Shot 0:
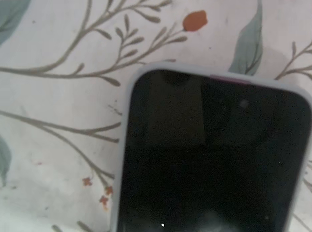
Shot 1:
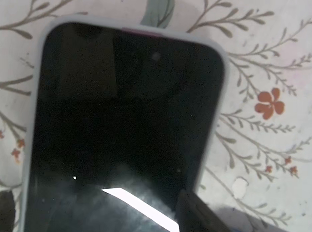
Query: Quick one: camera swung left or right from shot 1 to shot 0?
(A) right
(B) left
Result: B
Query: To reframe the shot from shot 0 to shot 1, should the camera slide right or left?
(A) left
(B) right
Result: B
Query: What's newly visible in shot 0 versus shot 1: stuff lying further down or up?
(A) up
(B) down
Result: A
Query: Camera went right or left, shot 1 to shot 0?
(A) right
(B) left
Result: B
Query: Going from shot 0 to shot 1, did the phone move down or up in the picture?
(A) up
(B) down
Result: A
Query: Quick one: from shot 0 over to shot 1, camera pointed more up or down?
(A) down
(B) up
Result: A
